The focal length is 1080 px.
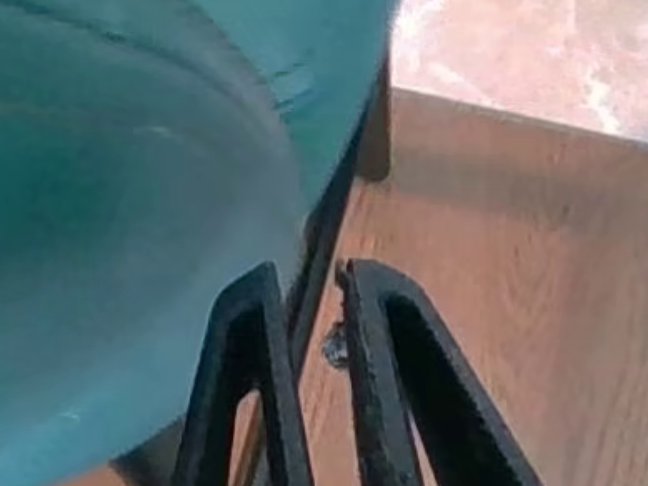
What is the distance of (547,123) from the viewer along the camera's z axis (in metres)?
0.923

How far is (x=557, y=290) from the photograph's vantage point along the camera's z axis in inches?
34.13

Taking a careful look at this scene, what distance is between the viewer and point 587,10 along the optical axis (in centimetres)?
96.4

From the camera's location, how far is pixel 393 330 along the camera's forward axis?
0.112 meters

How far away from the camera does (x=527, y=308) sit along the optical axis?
0.860 meters

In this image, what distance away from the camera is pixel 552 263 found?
87.5cm

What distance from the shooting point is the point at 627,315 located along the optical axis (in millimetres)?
861

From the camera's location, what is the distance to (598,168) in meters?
0.908
